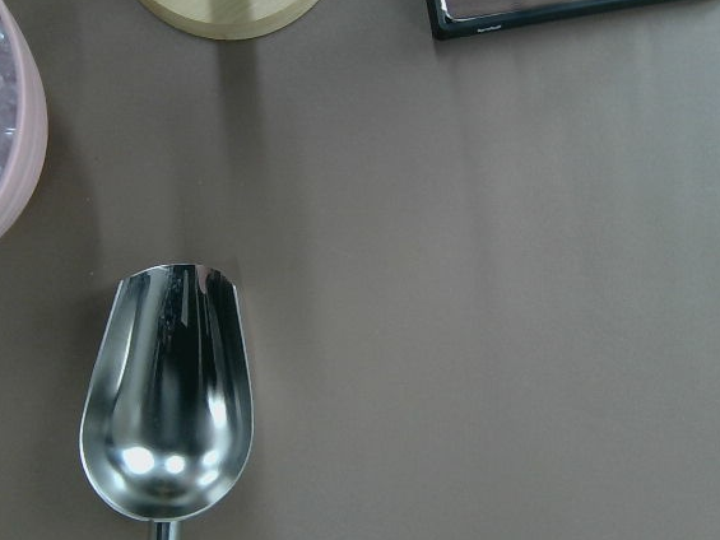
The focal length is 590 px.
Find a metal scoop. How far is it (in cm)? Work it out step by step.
Pixel: (166, 427)
Endpoints: (82, 424), (251, 424)
Span in pixels = 251 − 82 = 169 px
Actual span ≈ 9.7 cm
Depth = focal length × actual span ÷ span in pixels = 590 × 9.7 ÷ 169 = 33.9 cm
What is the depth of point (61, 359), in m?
0.377
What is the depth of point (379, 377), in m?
0.386
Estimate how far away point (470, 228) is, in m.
0.390
